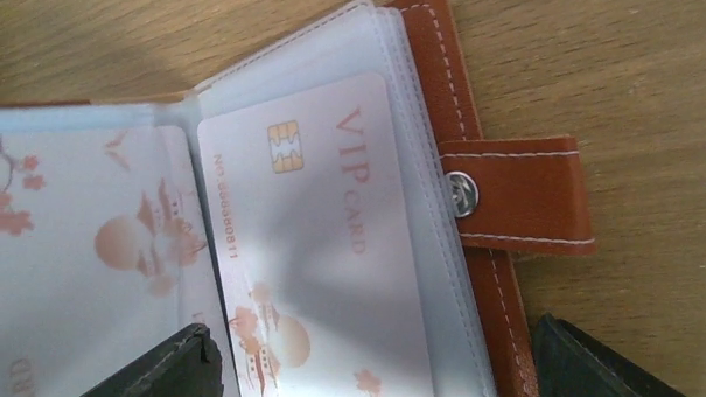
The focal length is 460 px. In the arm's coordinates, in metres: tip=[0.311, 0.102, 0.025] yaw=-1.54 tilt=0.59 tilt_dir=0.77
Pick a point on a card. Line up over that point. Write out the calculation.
Card: at (301, 166)
Spot straight below the gripper: (383, 343)
Error right in the picture ≈ -0.019 m
Error up in the picture ≈ 0.038 m
Picture right, in the arm's axes = (cos(yaw), sin(yaw)) = (cos(-1.54), sin(-1.54)) = (0.031, -1.000)
Picture up, in the arm's axes = (-sin(yaw), cos(yaw)) = (1.000, 0.031)
Move = error right * picture right + error up * picture up = -0.019 * (0.031, -1.000) + 0.038 * (1.000, 0.031) = (0.037, 0.020) m
New position = tip + move = (0.311, 0.102) + (0.037, 0.020) = (0.348, 0.122) m
Distance to move = sqrt(0.037^2 + 0.020^2) = 0.042 m
Lined up before the move (within 0.02 m)? 0.042 >= 0.02, so no
